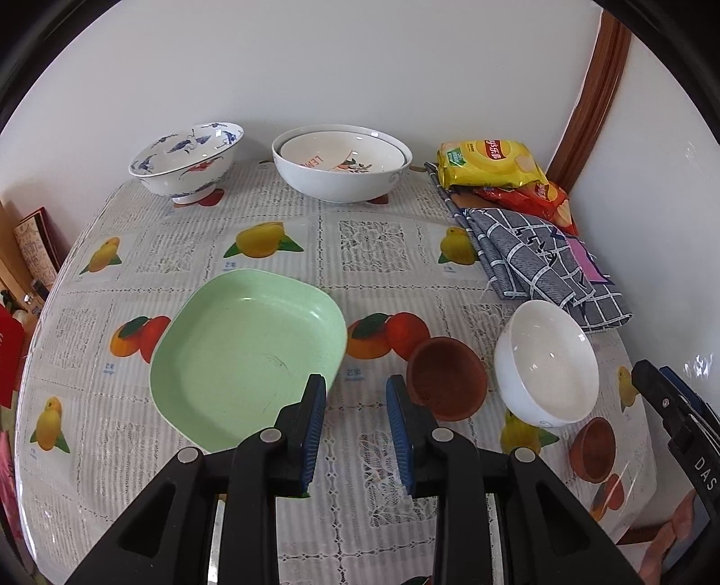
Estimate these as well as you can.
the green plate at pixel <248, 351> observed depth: 21 centimeters
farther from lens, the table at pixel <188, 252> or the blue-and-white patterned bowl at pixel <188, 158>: The blue-and-white patterned bowl
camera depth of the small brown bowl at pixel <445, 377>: 22 centimeters
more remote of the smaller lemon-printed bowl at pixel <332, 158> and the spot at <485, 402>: The smaller lemon-printed bowl at pixel <332, 158>
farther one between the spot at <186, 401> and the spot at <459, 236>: The spot at <459, 236>
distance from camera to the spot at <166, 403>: 16 centimeters
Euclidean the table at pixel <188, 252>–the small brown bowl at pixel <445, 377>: 30 centimeters
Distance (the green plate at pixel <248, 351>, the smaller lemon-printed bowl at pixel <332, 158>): 35 centimeters
